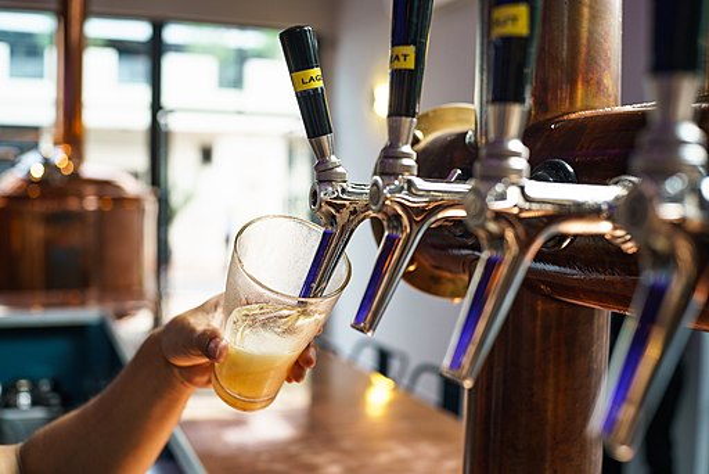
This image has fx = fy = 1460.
(1) What is the true length of the glass rim at (281, 293), not its size in pixels? Spell it out.
Solution: Ten centimetres
(2) How long is it, the black tap handle at (306, 79)? Spell it out.
Solution: Eight centimetres
(3) Depth reading at the glass rim at (281, 293)? Spell it out.
Solution: One hundred twenty-four centimetres
